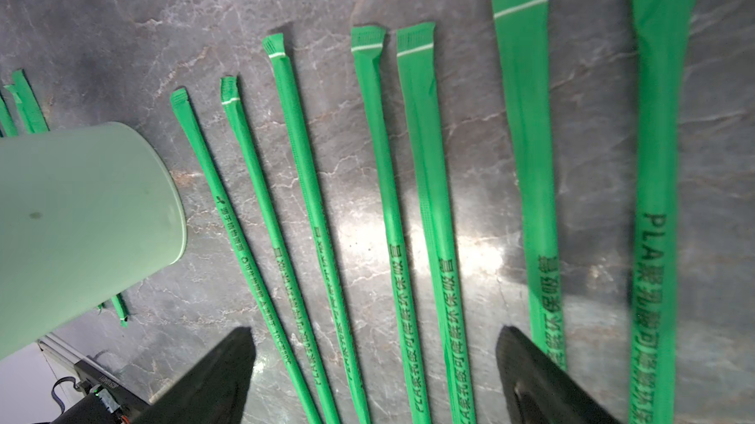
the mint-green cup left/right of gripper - left
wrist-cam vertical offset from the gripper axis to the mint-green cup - 0.009 metres up
